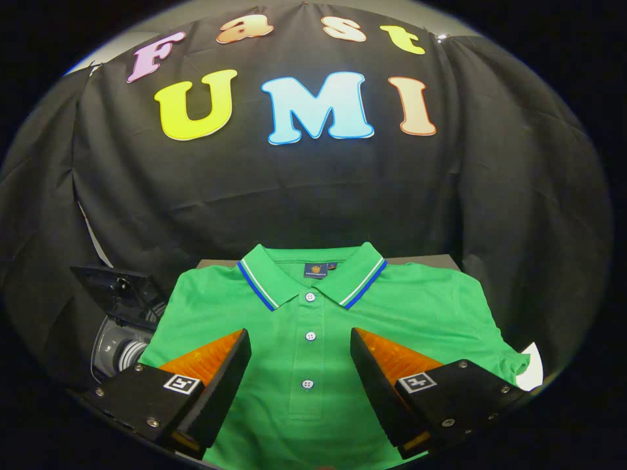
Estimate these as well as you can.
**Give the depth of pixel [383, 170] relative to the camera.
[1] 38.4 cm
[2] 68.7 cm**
[2]

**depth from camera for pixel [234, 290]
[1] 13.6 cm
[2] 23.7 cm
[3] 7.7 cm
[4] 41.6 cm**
[2]

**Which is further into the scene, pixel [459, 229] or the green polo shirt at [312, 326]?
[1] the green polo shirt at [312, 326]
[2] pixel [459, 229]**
[2]

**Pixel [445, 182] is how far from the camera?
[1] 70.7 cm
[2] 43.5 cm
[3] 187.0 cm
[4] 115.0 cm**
[1]

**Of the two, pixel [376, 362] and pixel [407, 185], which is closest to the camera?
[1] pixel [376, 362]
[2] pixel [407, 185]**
[1]

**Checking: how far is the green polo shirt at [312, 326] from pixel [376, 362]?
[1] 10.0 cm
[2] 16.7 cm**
[1]

